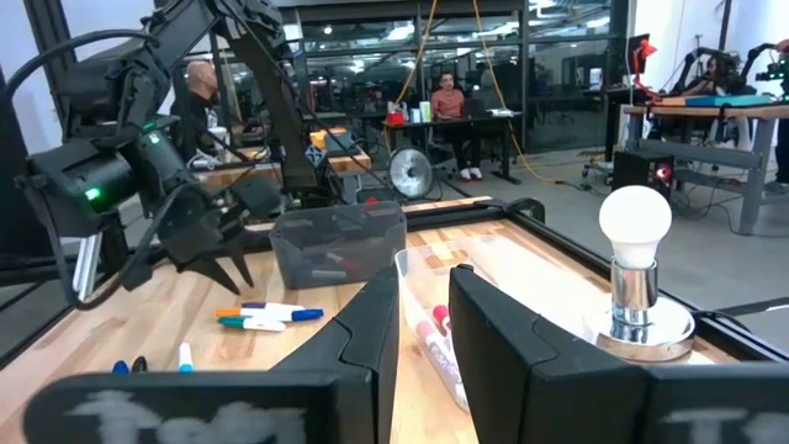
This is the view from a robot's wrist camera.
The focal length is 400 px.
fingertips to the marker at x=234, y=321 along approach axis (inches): 12.3
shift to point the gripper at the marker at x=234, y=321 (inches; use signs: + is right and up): [-8.0, -9.0]
